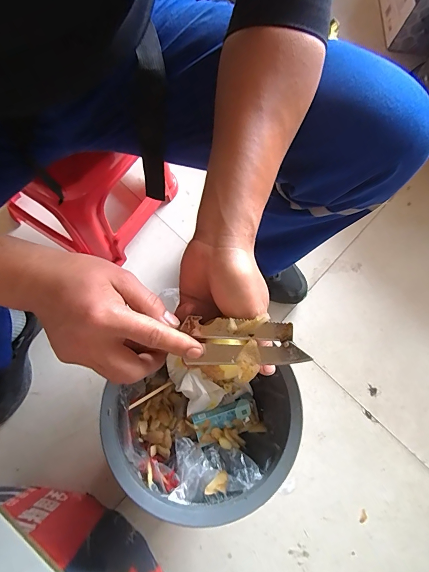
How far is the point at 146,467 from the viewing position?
0.448 meters

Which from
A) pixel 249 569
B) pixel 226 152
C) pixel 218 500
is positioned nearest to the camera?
pixel 226 152

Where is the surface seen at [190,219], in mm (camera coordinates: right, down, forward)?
(-60, -166, 827)

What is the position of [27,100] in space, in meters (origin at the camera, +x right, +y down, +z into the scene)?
(-0.199, -0.197, 0.353)

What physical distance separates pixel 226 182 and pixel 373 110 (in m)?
0.153

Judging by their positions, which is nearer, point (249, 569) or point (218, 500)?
point (218, 500)

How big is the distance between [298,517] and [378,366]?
36.3 centimetres

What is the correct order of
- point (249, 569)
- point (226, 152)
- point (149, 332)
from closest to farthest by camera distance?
point (149, 332) < point (226, 152) < point (249, 569)

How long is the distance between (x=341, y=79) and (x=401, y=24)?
36.23 inches

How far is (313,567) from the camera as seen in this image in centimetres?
64.5

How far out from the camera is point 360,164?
32.8 centimetres

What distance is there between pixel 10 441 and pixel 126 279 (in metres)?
0.596

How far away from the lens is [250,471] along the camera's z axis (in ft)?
1.499

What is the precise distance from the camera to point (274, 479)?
435 millimetres

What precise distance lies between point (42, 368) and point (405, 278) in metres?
0.895

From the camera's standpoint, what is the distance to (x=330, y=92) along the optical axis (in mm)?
316

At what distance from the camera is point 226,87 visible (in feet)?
0.972

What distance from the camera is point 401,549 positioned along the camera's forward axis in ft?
2.165

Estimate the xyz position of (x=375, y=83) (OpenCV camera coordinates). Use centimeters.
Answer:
(14.6, -18.4, 30.1)

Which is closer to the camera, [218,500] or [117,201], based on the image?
[218,500]

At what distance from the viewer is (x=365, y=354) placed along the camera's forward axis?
2.474ft

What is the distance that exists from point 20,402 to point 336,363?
2.226 ft
